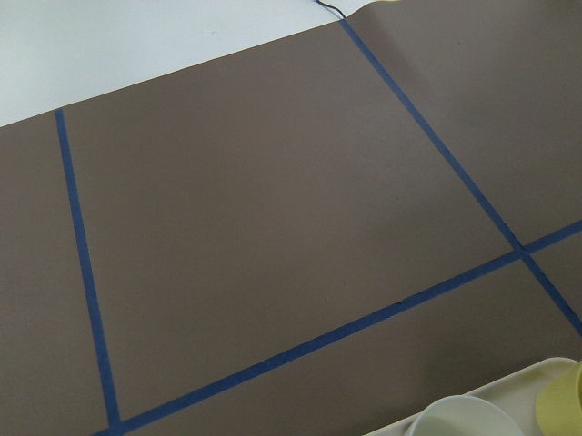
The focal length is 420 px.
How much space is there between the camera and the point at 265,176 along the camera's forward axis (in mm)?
470

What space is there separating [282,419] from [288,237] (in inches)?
6.63

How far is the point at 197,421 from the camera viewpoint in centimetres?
35.1

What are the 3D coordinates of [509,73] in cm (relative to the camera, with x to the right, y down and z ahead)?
(27.5, -18.6, 53.2)

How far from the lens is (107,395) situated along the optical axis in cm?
36.3

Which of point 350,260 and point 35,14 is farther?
point 35,14

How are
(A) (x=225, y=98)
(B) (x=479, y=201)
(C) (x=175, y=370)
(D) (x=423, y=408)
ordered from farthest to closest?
1. (A) (x=225, y=98)
2. (B) (x=479, y=201)
3. (C) (x=175, y=370)
4. (D) (x=423, y=408)

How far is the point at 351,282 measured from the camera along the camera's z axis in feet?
1.33

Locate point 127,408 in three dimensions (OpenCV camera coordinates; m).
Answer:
(-0.139, 0.159, 0.358)

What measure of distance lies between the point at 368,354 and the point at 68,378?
10.44 inches

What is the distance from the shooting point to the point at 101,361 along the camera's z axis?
0.38 metres

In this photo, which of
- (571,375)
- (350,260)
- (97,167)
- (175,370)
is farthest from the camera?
(97,167)

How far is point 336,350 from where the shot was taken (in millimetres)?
375

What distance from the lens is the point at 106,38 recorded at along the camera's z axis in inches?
29.96

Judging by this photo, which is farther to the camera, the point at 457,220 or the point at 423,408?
the point at 457,220

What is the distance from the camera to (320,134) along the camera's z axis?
0.50 m

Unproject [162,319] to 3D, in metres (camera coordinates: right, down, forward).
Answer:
(-0.121, 0.092, 0.395)

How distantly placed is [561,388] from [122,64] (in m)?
0.75

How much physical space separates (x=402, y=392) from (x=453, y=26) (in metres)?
0.49

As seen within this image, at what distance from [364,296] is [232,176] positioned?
0.20 m

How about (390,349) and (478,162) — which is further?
(478,162)

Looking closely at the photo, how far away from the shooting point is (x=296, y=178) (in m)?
0.47

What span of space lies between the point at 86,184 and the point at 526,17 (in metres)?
0.61
